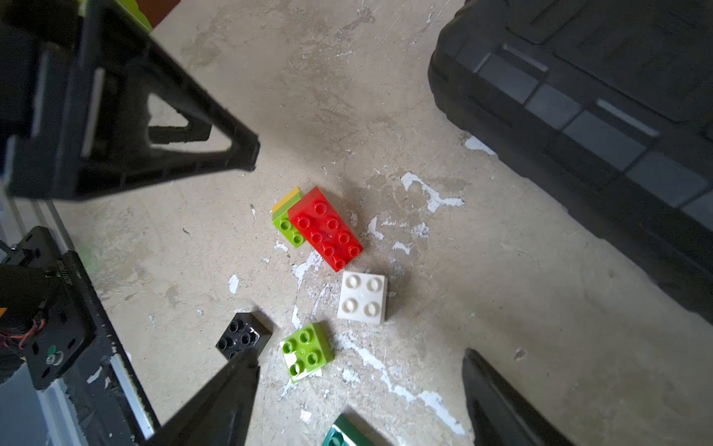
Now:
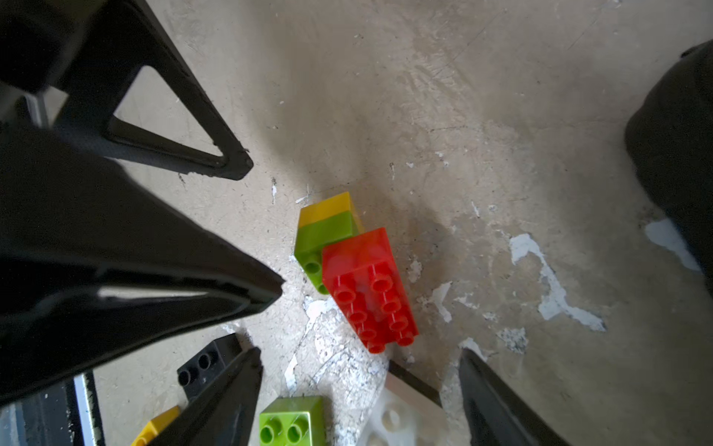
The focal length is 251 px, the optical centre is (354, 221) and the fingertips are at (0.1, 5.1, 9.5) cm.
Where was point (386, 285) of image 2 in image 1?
[322, 207]
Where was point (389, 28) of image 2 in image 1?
[299, 95]
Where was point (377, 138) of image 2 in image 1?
[309, 156]
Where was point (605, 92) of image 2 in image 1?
[423, 86]
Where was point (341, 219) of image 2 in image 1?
[295, 196]
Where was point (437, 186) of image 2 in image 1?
[352, 167]
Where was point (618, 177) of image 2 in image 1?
[444, 124]
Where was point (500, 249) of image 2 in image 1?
[397, 186]
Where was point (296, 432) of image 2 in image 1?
[306, 336]
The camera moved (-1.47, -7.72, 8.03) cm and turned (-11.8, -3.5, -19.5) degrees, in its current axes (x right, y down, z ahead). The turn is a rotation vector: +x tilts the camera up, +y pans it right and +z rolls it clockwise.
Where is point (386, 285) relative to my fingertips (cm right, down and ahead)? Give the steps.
In image 1: (322, 207)
Lens distortion: small
Without the rotation = (322, 207) rotated by (11.8, 3.5, 19.5) degrees = (352, 147)
Shift in y = 147 − 285 = -138 px
Pixels from centre = 147 − 221 = -74 px
Depth = (focal length × move down − pixels from centre × move ahead) ÷ shift = (251 × (-7.72) − (-74) × 8.03) ÷ (-138) = (-1937.72 − (-594.22)) ÷ (-138) = -1343.5 ÷ (-138) = 9.7 cm
Right of the camera ≈ 1.2 cm
Down from the camera ≈ 2.3 cm
Offset = (right, down, depth) − fingertips = (1.2, 2.3, 9.7) − (0.1, 5.1, 9.5) = (1.1, -2.8, 0.2) cm
If I closed now, would that point be between the fingertips? no
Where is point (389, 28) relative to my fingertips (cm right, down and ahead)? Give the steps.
In image 1: (299, 95)
Lens distortion: small, but non-square pixels can throw off triangulation
Estimated depth ≈ 19.3 cm
Right of the camera ≈ 2.7 cm
Down from the camera ≈ -13.9 cm
Offset = (right, down, depth) − fingertips = (2.7, -13.9, 19.3) − (0.1, 5.1, 9.5) = (2.6, -19.0, 9.8) cm
If I closed now, would that point be between the fingertips? no
